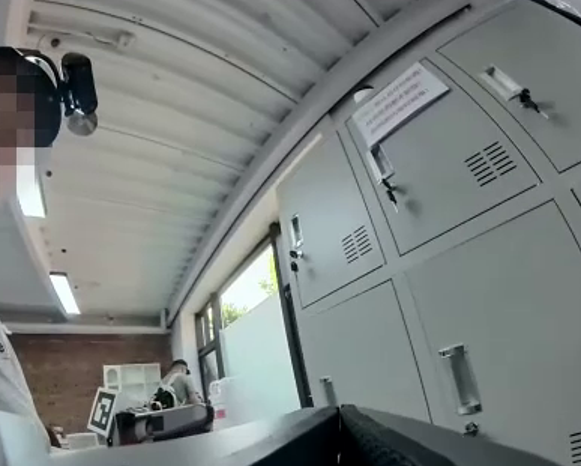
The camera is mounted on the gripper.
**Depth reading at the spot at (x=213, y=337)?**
301 cm

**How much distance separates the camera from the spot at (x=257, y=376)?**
199 cm

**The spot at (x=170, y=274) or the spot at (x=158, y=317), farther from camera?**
the spot at (x=158, y=317)

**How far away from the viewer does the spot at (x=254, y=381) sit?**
202 cm

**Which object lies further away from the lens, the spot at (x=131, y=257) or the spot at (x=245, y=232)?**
the spot at (x=131, y=257)

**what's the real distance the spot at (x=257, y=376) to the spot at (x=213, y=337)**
127 cm

